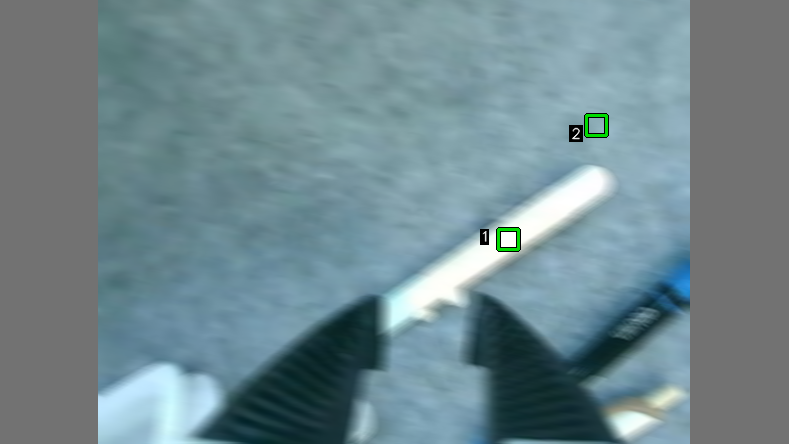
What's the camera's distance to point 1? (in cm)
The camera is 15.7 centimeters from point 1.
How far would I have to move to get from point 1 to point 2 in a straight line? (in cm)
That's roughly 4.8 centimeters.
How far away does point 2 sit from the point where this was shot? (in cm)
It's about 15.2 centimeters away.
